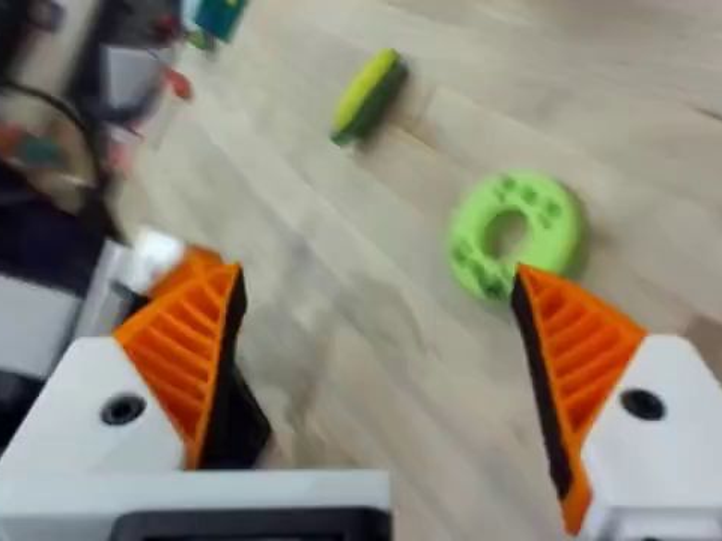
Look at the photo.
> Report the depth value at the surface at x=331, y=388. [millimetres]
Around 461 mm.
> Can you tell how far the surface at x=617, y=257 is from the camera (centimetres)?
Close to 31.2 cm.
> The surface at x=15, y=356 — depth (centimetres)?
The surface at x=15, y=356 sits about 36.1 cm away.
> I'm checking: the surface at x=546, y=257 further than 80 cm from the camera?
No.
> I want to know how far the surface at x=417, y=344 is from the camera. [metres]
The depth is 0.405 m.
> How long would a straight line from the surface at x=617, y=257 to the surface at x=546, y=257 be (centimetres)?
Somewhere around 3.9 cm.
